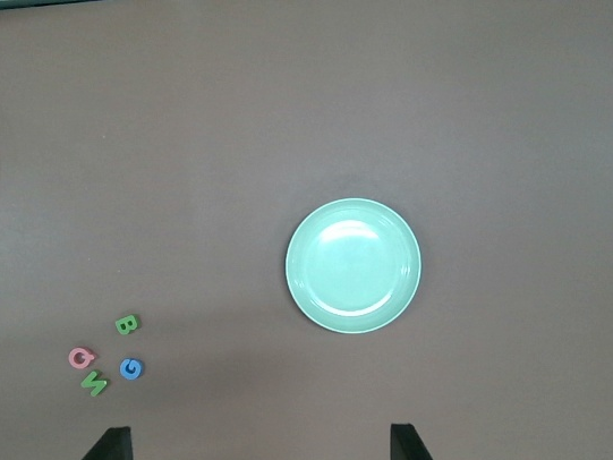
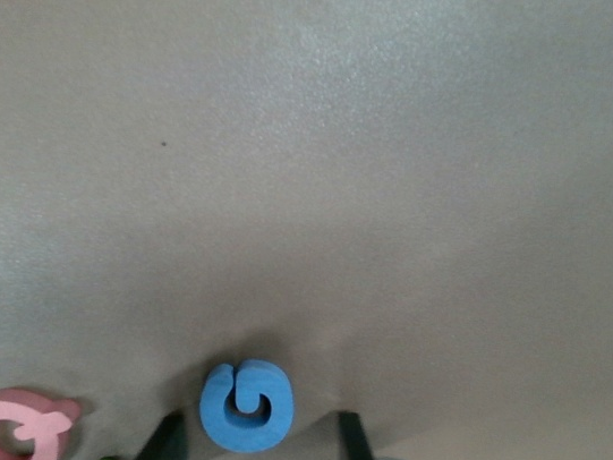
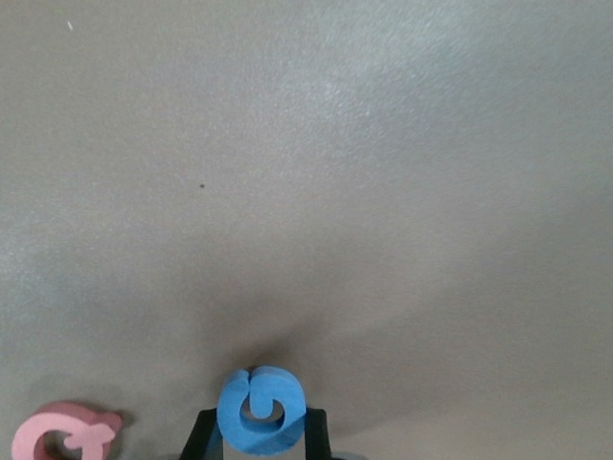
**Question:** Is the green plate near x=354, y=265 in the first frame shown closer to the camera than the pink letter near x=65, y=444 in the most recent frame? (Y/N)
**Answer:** N

